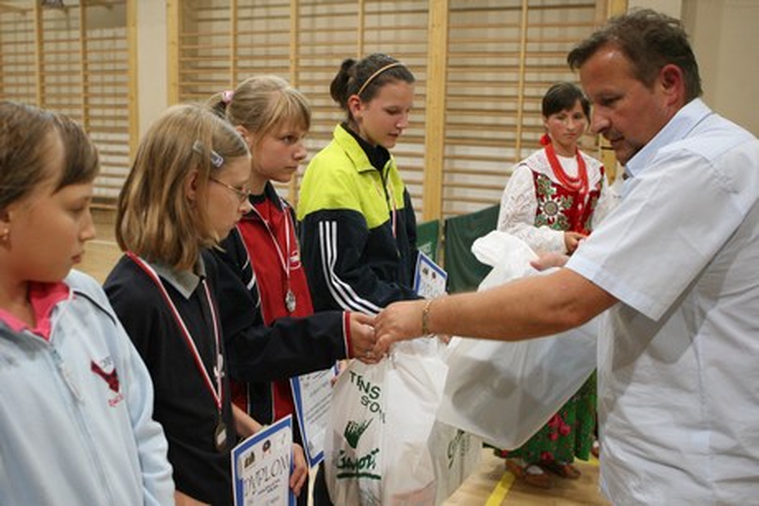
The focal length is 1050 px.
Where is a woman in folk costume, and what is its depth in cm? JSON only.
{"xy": [558, 228], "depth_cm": 386.5}
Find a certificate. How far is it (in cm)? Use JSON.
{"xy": [312, 411], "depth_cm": 268.6}
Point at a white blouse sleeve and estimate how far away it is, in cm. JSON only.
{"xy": [525, 215], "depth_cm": 385.9}
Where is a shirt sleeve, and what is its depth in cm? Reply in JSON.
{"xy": [662, 233], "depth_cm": 209.3}
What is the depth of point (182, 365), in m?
2.177
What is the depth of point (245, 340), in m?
2.474
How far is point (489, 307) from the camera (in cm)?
227.8
